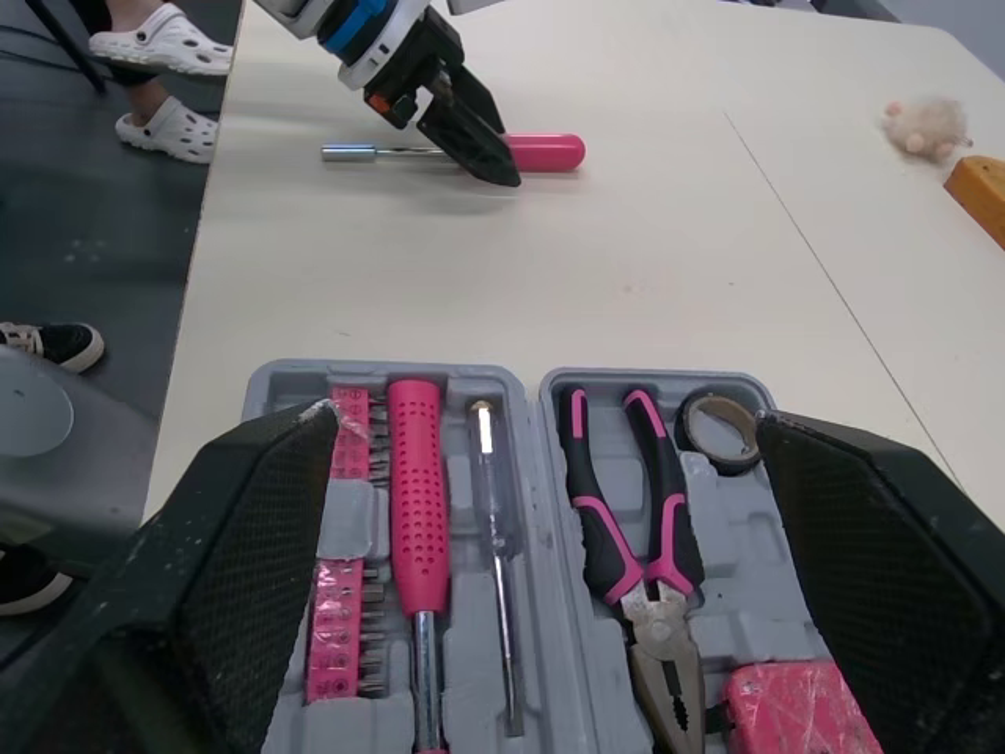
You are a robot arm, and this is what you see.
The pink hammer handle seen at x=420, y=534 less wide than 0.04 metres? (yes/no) yes
